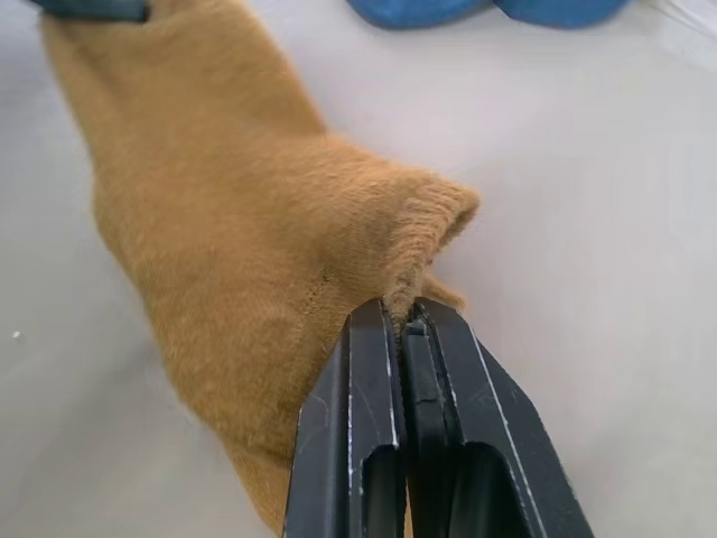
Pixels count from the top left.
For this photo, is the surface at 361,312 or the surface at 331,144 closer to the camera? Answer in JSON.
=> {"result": "surface at 361,312"}
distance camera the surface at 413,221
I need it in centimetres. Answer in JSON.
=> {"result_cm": 9.3}
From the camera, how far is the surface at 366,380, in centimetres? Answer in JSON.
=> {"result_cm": 6.5}
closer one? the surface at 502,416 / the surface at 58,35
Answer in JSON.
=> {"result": "surface at 502,416"}
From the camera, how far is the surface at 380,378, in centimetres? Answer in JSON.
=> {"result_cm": 6.5}
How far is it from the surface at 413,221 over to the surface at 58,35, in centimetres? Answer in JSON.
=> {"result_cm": 13.8}
